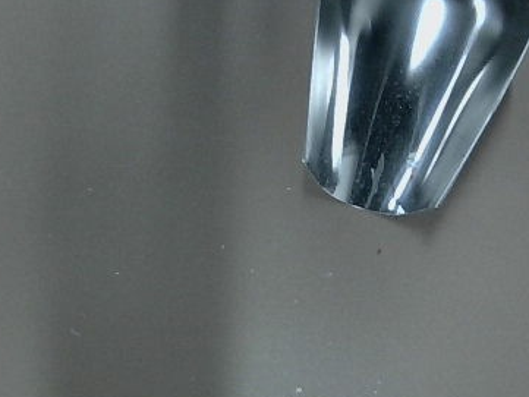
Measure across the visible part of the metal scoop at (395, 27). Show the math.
Physical span ≈ 9.6 cm
Opposite edges: (318, 15), (525, 49)
Span in the image = sqrt((525 - 318)^2 + (49 - 15)^2) = 210 px
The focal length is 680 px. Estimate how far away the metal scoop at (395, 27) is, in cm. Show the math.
Depth = focal length * physical span / span in the image = 680 * 9.6 / 210 = 31.1 cm
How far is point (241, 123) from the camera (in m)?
0.338
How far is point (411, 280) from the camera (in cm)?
34.1
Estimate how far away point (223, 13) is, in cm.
33.8
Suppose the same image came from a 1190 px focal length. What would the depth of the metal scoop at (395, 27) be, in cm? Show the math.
Depth = focal length * physical span / span in the image = 1190 * 9.6 / 210 = 54.4 cm
